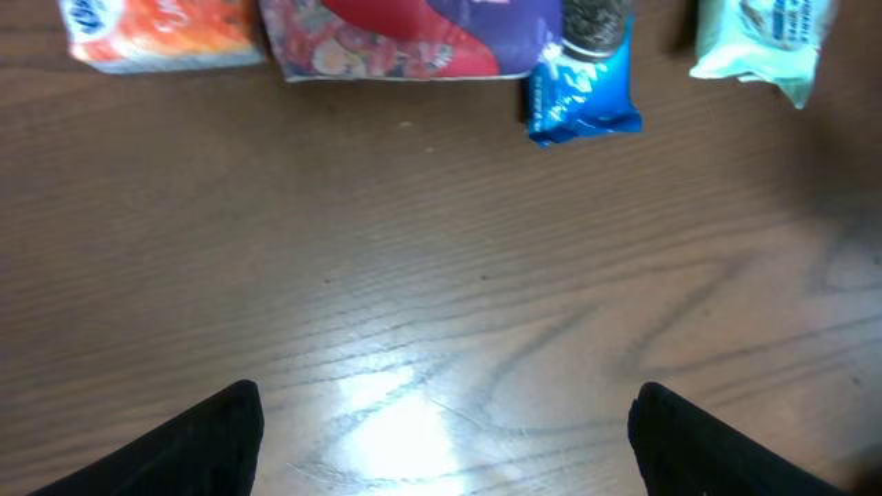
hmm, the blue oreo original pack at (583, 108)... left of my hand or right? Right.
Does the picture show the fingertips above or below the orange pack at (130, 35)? Below.
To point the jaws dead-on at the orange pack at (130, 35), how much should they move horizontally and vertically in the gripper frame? Left by 127mm, up by 71mm.
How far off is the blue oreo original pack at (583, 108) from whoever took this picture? 224mm.
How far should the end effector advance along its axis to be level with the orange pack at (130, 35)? 129mm.
